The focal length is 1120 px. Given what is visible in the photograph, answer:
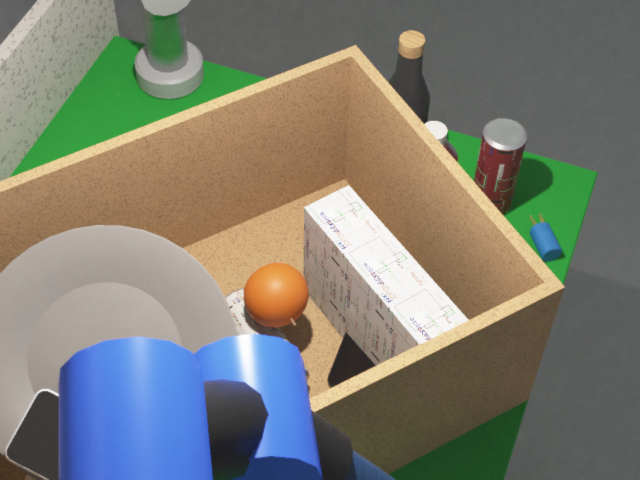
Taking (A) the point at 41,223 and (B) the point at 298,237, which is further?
(B) the point at 298,237

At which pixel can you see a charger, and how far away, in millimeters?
(544,240), 1387 millimeters

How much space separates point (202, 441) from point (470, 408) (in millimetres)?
609

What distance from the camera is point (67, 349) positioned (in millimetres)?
1127

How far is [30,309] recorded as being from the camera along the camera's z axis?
44.36 inches

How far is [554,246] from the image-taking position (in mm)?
1380

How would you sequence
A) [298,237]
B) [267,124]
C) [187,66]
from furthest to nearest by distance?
[187,66]
[298,237]
[267,124]

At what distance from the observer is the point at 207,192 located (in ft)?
4.409

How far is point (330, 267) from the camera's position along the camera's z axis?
4.102ft

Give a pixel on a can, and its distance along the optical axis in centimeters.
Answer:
(500,161), 135.3 centimeters

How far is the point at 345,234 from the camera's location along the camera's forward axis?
1216 millimetres

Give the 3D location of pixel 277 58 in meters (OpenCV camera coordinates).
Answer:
(-0.099, -0.425, 2.618)

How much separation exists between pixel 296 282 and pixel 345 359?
11.7 centimetres

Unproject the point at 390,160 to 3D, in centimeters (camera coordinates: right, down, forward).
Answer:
(8.3, -9.4, 132.0)

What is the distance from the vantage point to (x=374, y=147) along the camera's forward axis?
1.347 meters

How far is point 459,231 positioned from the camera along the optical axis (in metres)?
1.231

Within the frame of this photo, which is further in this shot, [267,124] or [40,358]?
[267,124]

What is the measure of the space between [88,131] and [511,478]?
3.189 feet

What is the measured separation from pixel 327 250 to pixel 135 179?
232 mm
